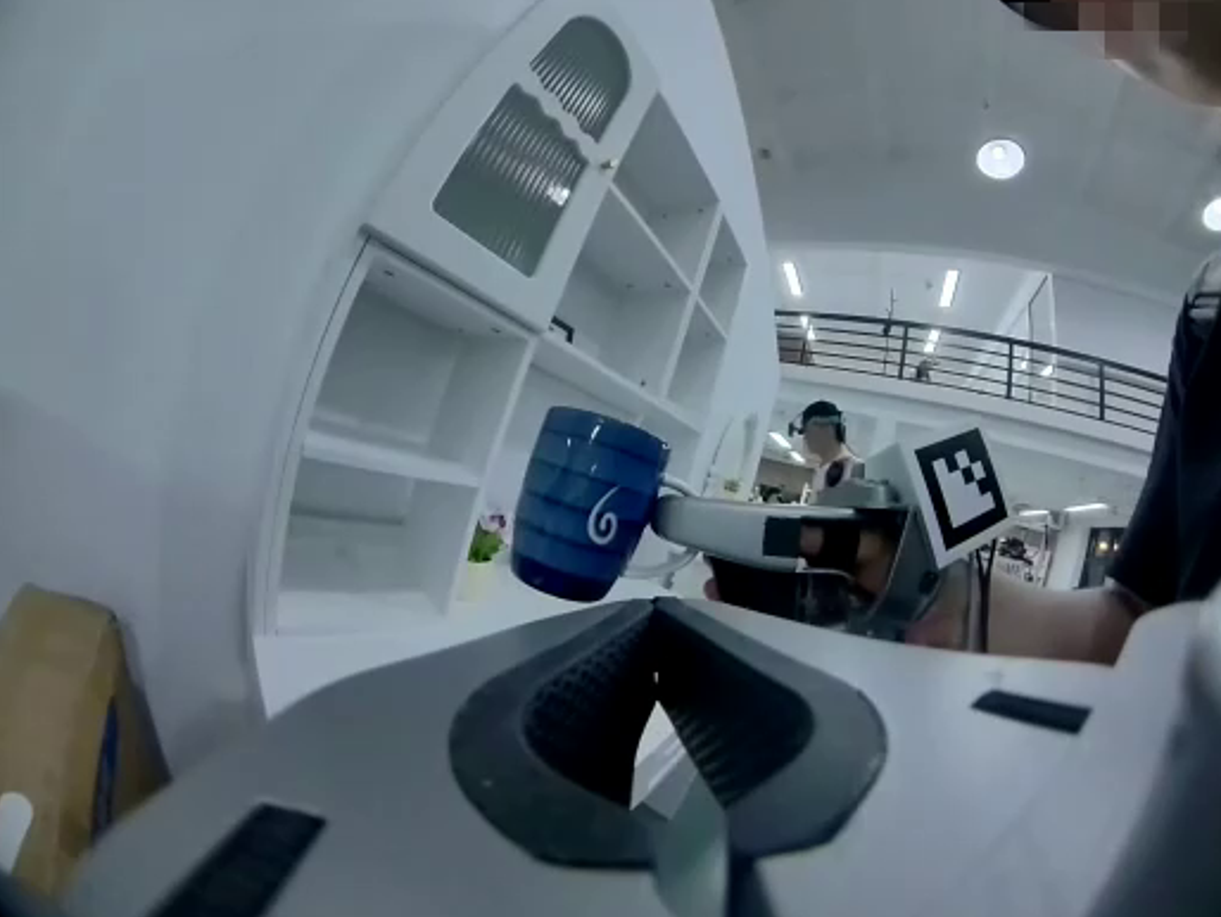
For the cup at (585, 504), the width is 7.2 centimeters.
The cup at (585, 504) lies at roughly 17.3 centimeters from the camera.
